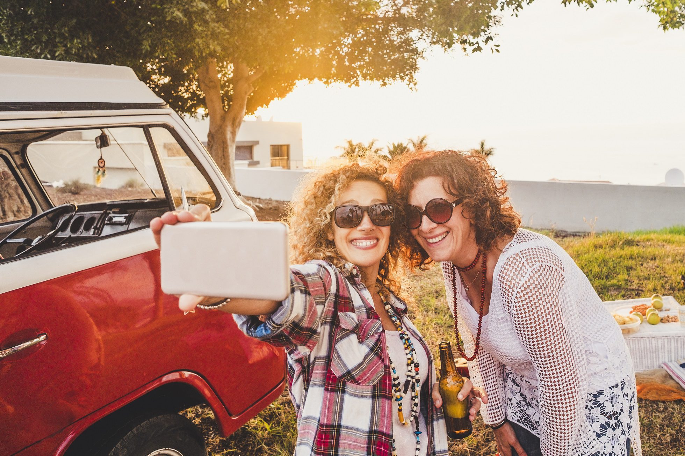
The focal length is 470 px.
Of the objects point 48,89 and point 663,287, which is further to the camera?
point 663,287

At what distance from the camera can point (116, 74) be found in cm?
249

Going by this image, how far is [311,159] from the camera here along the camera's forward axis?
2488 cm

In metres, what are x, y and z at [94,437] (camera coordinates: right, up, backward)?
(-1.04, -0.88, -1.95)

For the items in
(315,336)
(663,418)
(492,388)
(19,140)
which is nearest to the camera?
(315,336)

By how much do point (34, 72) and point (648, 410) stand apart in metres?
4.66

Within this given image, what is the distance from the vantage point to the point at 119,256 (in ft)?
6.83

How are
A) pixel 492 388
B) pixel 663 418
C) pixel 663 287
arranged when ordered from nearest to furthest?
pixel 492 388, pixel 663 418, pixel 663 287

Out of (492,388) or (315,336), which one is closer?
(315,336)

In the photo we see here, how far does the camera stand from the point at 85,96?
2.18m

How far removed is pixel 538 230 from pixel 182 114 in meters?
10.1

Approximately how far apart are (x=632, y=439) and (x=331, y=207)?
1.72 m

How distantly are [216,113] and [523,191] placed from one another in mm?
8573

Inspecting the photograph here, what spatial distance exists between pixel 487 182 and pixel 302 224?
2.73 ft

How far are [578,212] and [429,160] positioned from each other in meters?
12.0

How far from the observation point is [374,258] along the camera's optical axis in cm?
192

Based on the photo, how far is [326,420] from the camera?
1.50 m

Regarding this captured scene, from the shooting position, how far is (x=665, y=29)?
7.80 meters

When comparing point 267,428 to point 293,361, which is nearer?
point 293,361

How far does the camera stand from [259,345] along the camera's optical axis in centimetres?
270

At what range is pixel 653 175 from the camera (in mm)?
77062

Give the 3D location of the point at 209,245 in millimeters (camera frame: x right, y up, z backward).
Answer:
(-240, -32, -844)

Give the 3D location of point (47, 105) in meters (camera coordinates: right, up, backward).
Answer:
(-1.25, 0.52, -1.97)
